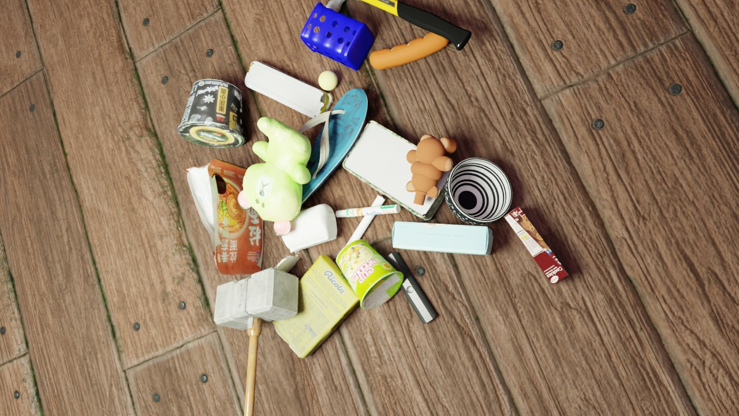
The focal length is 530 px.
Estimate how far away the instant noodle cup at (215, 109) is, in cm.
113.3
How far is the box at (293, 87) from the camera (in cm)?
113.5
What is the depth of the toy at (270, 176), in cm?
102.2
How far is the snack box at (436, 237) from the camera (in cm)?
97.3
